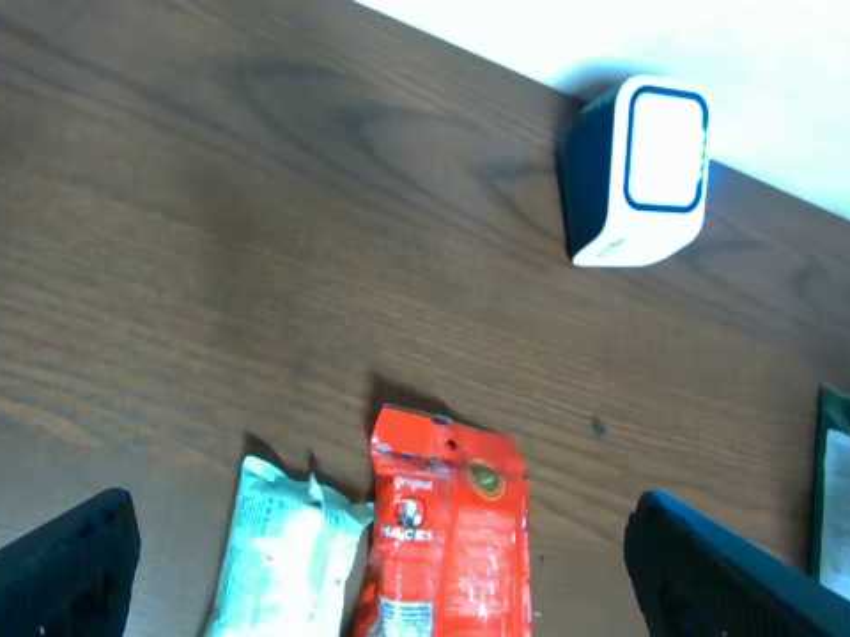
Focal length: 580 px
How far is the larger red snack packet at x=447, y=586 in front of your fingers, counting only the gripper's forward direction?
0.160 m forward.
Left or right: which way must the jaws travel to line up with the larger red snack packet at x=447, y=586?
I'm going with right.
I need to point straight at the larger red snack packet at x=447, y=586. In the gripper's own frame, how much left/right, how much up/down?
Move the gripper 0.041 m right and 0.214 m down.
